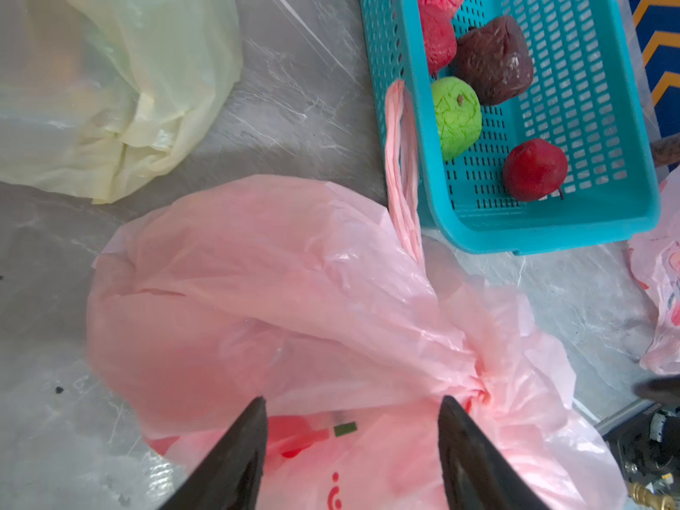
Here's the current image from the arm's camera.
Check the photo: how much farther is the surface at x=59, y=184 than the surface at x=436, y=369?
2.1 inches

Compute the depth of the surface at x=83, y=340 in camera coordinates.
7.2 inches

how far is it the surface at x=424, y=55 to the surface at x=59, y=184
9.0 inches

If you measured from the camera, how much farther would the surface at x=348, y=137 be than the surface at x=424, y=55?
3.0 inches

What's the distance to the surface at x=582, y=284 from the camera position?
14.0 inches

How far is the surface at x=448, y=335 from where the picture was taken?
4.8 inches

